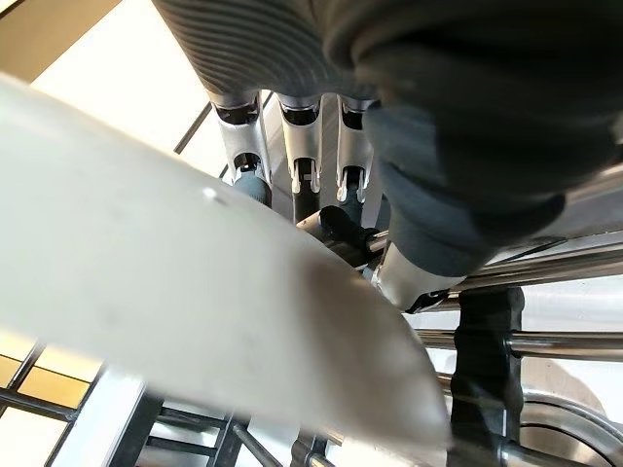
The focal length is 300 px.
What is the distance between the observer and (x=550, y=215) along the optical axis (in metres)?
0.061

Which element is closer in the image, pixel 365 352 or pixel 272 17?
pixel 272 17

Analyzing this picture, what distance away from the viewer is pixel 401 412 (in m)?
0.087

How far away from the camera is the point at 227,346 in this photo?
0.222 ft

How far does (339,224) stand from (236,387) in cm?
9.6

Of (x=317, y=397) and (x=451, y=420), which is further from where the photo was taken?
(x=451, y=420)

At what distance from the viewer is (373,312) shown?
0.103 metres

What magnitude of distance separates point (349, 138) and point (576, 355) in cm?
12.8

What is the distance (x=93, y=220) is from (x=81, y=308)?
0.021m

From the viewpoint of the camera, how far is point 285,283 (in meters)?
0.086

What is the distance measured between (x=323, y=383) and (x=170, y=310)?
0.132ft

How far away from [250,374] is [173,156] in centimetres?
6.7

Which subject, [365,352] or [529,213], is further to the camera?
[365,352]

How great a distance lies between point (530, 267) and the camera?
0.322 ft

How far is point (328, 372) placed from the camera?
7.9 cm

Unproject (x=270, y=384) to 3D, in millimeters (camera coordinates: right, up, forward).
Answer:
(-11, -30, 69)

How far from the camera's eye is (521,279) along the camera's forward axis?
10.2 cm

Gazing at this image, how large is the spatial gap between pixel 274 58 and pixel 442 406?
4.42 inches

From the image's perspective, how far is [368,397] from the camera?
0.271 feet

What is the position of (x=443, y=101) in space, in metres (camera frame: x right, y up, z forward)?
(0.021, 0.025, 0.050)

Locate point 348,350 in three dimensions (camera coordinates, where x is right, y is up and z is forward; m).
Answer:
(0.008, -0.028, 0.086)
